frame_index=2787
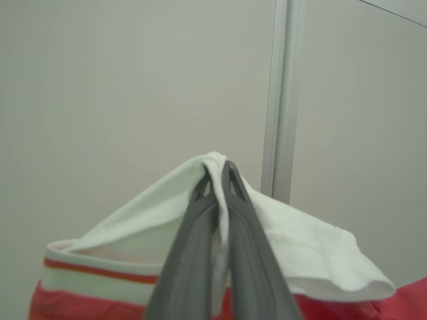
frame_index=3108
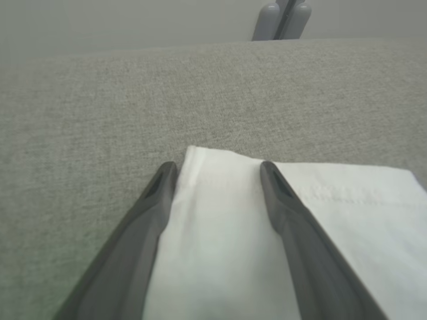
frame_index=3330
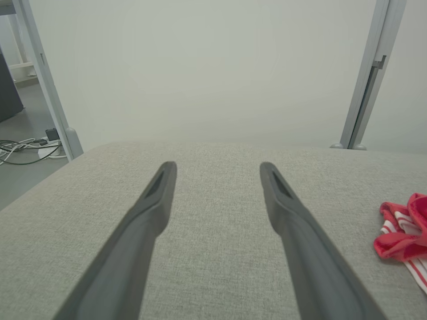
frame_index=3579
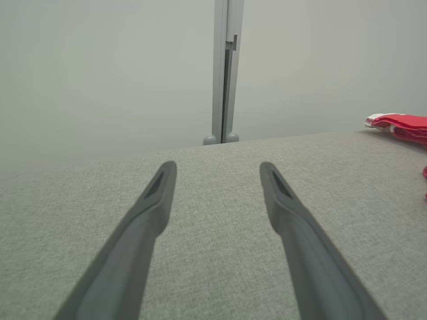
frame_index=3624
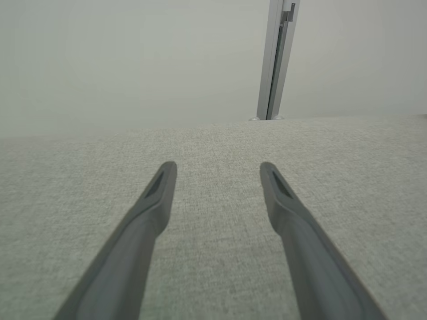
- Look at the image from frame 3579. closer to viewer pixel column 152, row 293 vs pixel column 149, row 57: pixel column 152, row 293
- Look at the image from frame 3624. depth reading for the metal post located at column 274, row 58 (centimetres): 51
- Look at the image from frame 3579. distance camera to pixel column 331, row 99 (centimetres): 68
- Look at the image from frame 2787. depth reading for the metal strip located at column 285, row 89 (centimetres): 44
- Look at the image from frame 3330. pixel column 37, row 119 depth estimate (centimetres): 164
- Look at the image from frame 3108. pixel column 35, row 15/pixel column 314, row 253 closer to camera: pixel column 314, row 253
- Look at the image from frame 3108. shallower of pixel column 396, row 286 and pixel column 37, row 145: pixel column 396, row 286
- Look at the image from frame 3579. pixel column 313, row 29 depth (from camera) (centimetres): 55
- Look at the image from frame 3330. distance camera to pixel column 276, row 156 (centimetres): 37
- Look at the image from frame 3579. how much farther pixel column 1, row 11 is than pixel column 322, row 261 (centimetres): 34
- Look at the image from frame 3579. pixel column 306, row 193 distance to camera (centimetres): 22
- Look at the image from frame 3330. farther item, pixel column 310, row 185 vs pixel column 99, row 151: pixel column 99, row 151
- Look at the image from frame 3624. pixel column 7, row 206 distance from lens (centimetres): 15
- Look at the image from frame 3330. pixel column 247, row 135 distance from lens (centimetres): 73
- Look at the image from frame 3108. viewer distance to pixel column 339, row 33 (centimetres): 46
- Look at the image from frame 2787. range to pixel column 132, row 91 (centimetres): 38
